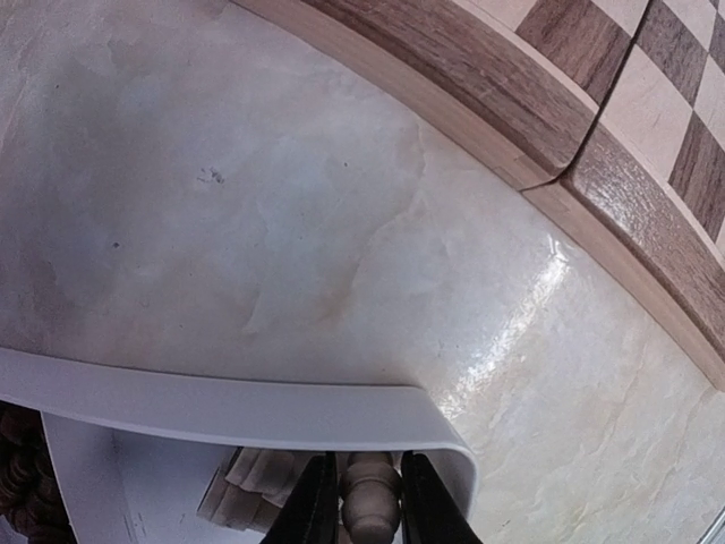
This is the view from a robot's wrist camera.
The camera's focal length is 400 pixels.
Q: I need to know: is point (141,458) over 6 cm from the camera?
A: Yep
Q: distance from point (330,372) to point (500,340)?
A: About 5.0 cm
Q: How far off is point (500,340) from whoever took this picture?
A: About 11.3 cm
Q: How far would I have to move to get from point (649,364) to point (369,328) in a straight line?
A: About 10.6 cm
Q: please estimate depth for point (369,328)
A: About 11.0 cm
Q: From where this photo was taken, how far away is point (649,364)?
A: About 11.9 cm
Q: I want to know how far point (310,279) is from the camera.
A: About 10.7 cm
